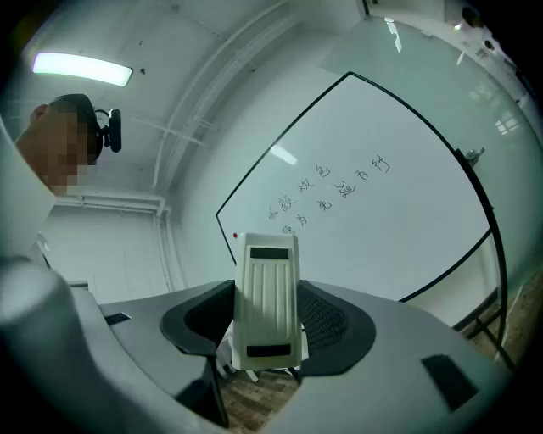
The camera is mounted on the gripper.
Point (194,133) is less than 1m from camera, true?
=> no
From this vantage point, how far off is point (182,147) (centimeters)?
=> 169.6cm
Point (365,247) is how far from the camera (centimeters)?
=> 39.0cm
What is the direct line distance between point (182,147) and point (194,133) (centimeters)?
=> 33.1cm
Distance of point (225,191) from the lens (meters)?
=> 1.366m
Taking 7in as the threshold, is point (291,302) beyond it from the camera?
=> no
